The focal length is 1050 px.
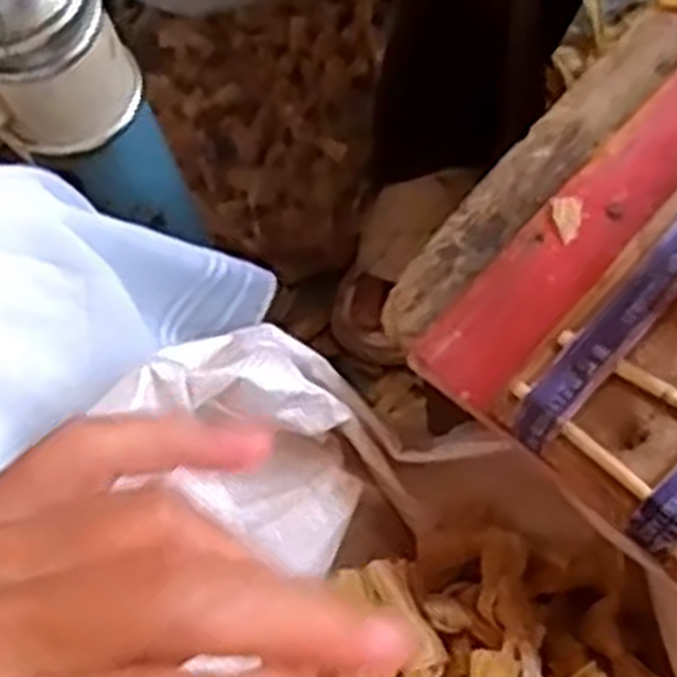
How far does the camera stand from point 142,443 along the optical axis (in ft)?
0.767

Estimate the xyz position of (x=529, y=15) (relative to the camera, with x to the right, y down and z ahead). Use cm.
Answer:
(11.2, -18.5, 63.3)

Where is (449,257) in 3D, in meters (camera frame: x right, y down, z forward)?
(0.045, -0.031, 0.421)

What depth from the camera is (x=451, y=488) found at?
0.472 metres

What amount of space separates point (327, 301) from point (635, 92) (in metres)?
0.461

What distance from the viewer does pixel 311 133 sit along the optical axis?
86.4 centimetres

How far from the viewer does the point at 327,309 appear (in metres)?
0.878

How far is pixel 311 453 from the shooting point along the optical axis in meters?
0.448

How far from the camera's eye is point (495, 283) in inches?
15.85

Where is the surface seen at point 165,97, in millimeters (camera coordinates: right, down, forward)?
(-136, -190, 903)

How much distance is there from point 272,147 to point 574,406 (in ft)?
1.855

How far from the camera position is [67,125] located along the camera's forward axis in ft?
1.969

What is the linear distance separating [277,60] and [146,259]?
0.435 meters

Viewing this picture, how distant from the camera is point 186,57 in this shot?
90.3cm

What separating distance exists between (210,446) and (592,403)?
0.168m

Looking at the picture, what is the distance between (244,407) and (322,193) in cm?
48.1

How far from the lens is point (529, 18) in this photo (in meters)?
0.634
